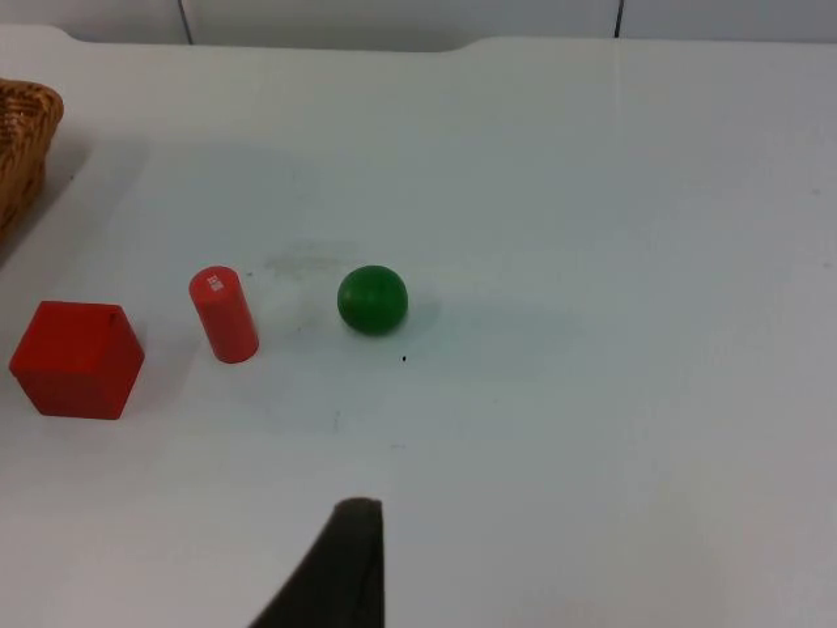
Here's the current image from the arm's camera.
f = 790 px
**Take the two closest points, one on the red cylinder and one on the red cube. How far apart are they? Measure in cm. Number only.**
4.2

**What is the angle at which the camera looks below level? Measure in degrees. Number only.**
48

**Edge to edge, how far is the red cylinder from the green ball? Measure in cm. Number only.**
5.2

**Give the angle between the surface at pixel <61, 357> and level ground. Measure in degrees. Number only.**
7

